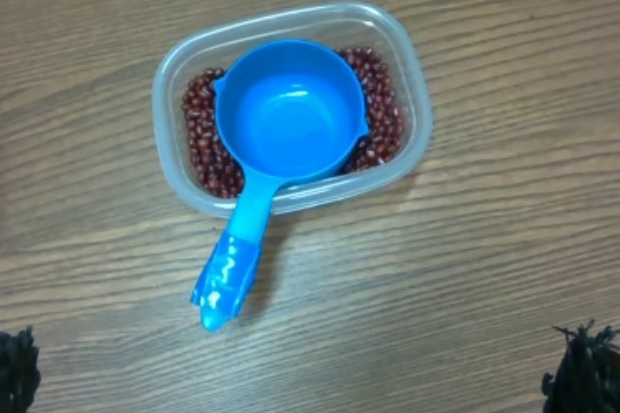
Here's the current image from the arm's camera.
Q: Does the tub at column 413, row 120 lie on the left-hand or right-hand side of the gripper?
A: Right.
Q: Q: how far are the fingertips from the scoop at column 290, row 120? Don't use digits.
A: Two hundred seventy-four millimetres.
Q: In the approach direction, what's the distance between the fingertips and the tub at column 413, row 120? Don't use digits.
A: Two hundred twenty-nine millimetres.
